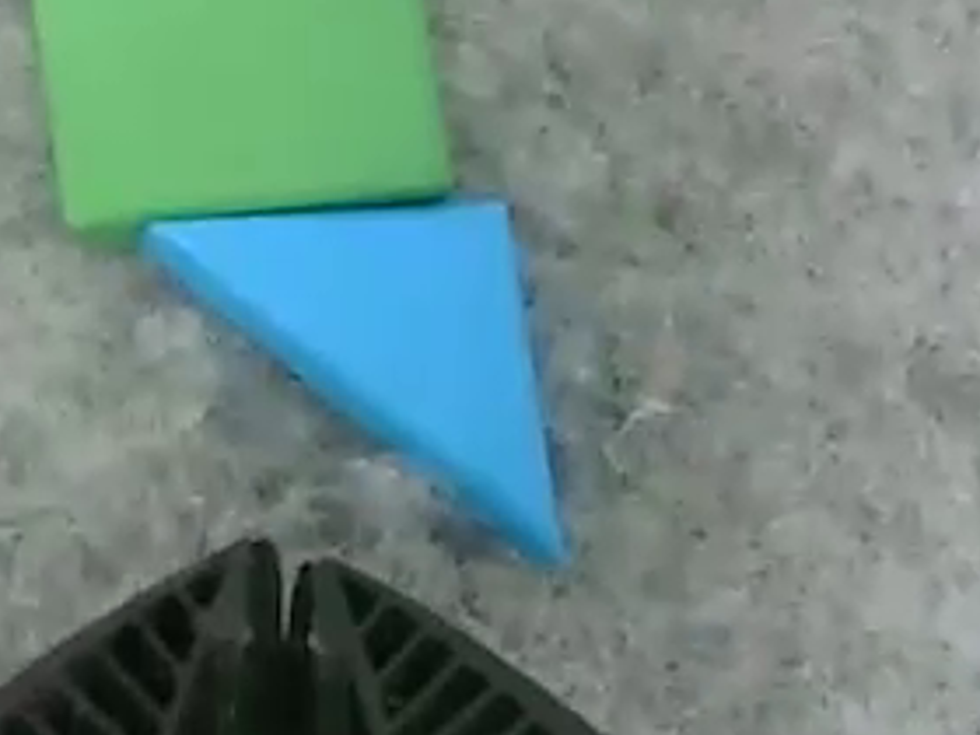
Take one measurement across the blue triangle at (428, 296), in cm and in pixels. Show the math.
Actual size ≈ 2.5 cm
Edge pixels: (341, 411), (499, 205)
Size in pixels = √((499 − 341)² + (411 − 205)²) = 260 px
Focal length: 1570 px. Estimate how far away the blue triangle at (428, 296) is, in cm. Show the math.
Distance from the camera = focal length × actual size / size in pixels = 1570 × 2.5 / 260 = 15.1 cm
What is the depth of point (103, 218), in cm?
14.1
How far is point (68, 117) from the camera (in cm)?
14.2
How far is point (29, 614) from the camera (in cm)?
14.2
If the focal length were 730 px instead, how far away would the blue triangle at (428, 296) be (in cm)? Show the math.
Distance from the camera = focal length × actual size / size in pixels = 730 × 2.5 / 260 = 7.0 cm
